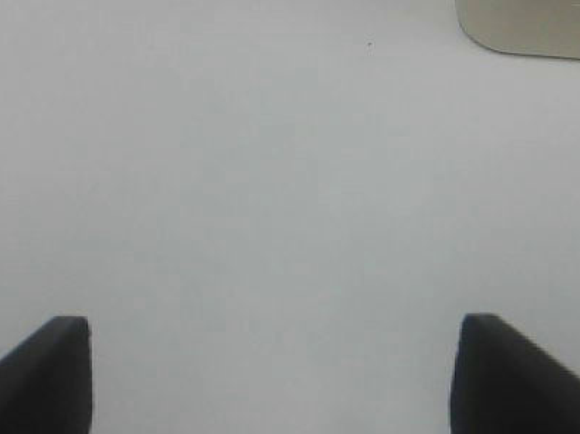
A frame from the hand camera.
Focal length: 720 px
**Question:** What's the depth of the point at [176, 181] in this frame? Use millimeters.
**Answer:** 404

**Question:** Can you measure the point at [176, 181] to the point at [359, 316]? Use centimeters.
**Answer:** 13

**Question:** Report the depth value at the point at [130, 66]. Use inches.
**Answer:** 18

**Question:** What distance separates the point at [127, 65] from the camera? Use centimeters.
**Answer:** 45

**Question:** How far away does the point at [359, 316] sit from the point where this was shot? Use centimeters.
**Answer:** 36

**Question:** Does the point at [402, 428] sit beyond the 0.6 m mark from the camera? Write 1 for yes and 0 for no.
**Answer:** 0

